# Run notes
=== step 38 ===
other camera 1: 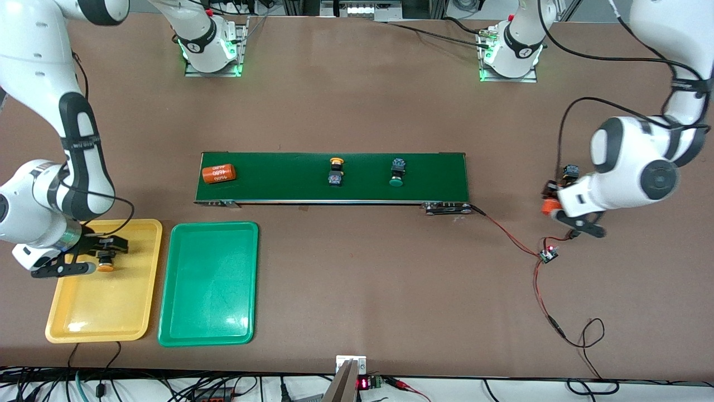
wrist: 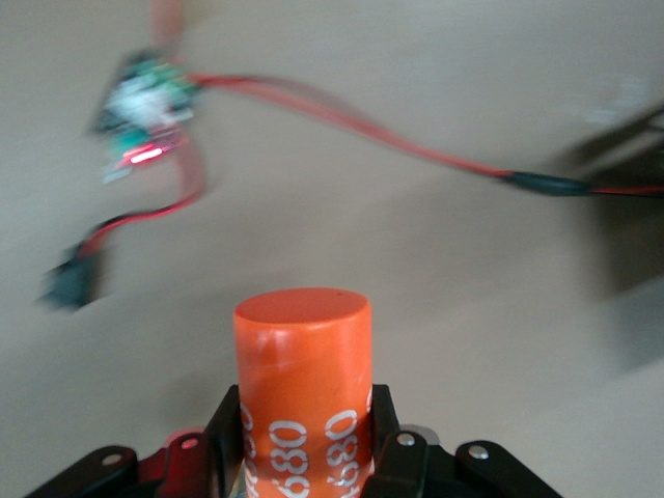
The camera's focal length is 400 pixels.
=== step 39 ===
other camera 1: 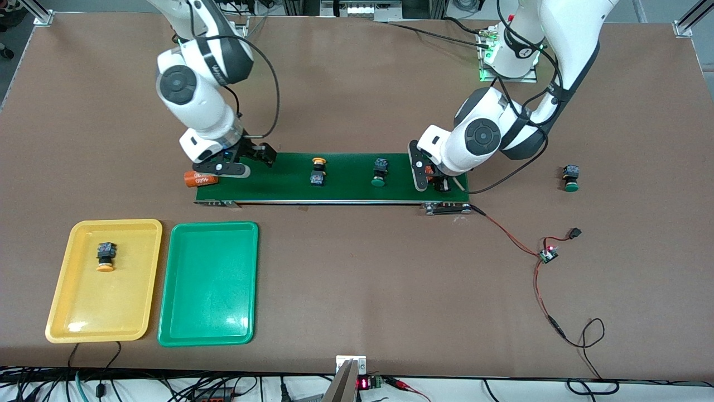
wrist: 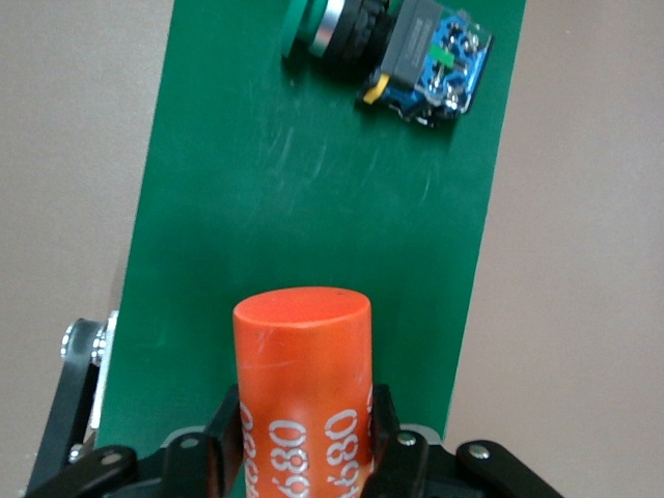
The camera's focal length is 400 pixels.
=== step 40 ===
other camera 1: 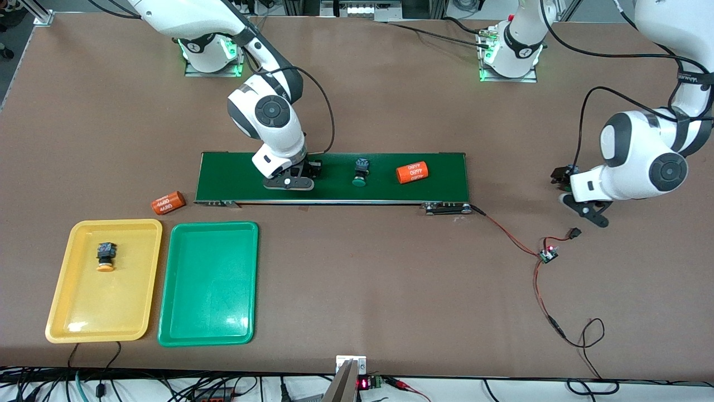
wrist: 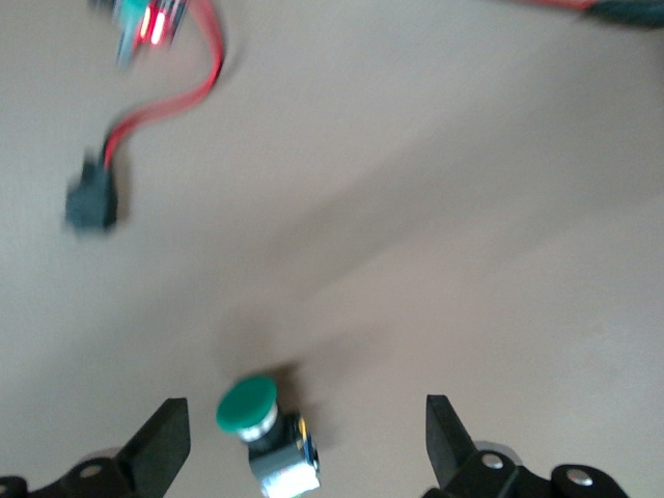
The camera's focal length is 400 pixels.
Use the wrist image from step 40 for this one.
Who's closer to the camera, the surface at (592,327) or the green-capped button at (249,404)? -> The green-capped button at (249,404) is nearer.
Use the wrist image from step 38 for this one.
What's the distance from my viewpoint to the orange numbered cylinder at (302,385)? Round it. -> 12cm, roughly.
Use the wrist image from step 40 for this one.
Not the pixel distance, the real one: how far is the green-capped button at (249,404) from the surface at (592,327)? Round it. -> About 23cm, straight-line.
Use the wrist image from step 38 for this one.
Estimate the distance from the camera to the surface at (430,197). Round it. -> Close to 25cm.
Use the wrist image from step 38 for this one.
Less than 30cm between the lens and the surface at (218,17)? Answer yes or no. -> Yes
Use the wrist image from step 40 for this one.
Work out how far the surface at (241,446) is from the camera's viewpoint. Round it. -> The surface at (241,446) sits about 27cm away.
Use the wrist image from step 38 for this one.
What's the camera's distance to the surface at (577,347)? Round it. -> Approximately 30cm.
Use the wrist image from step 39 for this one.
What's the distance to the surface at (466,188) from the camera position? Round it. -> 18cm.
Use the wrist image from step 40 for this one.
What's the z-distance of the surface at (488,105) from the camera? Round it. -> The camera is 21cm from the surface at (488,105).
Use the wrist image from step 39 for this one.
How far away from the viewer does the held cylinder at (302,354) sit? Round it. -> Approximately 12cm.
